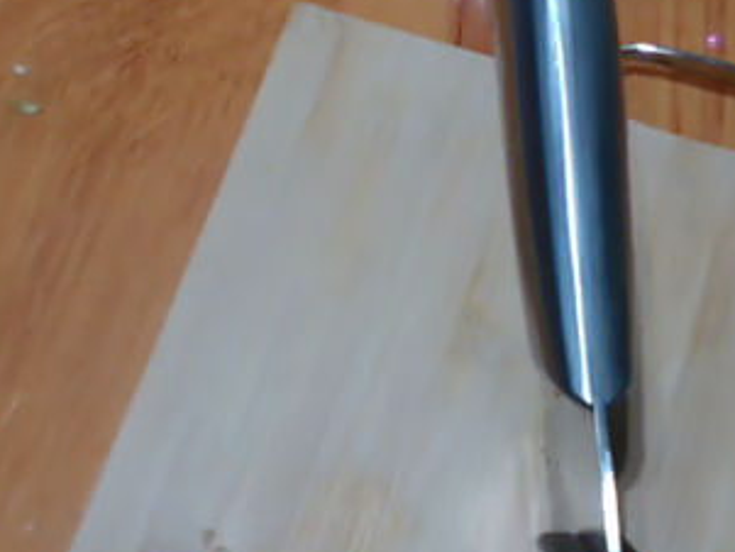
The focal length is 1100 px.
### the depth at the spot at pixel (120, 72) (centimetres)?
33.4 cm

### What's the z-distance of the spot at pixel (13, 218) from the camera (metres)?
0.322 m

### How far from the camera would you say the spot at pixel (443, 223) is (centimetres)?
29.7 cm

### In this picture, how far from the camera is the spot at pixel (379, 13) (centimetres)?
33.4 cm

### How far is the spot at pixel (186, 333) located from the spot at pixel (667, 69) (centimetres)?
15.6 cm

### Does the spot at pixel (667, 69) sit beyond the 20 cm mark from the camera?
yes

